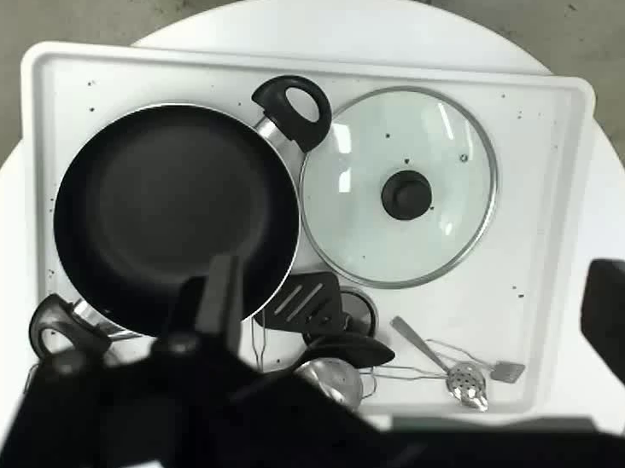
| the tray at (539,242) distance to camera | 32 inches |
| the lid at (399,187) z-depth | 29 inches |
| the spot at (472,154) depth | 30 inches |
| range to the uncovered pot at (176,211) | 29 inches |
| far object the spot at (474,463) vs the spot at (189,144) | the spot at (189,144) |
